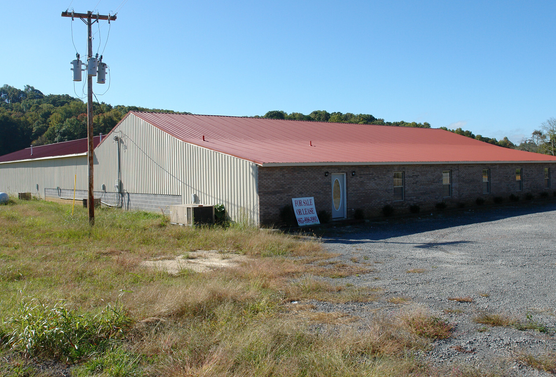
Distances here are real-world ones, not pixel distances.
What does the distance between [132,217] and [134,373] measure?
1549cm

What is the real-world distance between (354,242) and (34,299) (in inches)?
363

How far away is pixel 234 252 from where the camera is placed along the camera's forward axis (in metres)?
12.1

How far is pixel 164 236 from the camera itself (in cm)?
1395

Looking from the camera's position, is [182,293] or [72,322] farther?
[182,293]

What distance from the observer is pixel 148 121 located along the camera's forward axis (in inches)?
835

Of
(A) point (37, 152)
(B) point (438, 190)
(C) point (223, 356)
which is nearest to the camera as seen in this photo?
(C) point (223, 356)

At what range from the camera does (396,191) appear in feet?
66.8

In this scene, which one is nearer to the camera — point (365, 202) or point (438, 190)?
point (365, 202)

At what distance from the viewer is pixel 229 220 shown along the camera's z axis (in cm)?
1671

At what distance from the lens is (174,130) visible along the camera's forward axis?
66.9 feet

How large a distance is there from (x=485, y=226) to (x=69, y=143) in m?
32.0

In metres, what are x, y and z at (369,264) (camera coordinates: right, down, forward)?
(2.02, 1.67, 10.27)

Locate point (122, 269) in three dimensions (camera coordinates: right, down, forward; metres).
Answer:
(-3.12, 1.62, 9.23)

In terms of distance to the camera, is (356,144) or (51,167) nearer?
(356,144)

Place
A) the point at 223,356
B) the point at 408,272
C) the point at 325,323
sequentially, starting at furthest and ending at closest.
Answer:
1. the point at 408,272
2. the point at 325,323
3. the point at 223,356

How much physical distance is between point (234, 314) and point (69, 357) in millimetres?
2097

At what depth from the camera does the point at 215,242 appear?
13.3 m

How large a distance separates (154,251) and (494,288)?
7.78 meters

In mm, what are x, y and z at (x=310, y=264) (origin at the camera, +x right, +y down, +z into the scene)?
(712, 1685, 10270)

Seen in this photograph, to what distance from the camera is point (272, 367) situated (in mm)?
4407

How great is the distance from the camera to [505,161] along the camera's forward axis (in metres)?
25.9

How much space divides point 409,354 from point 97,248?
9.18m
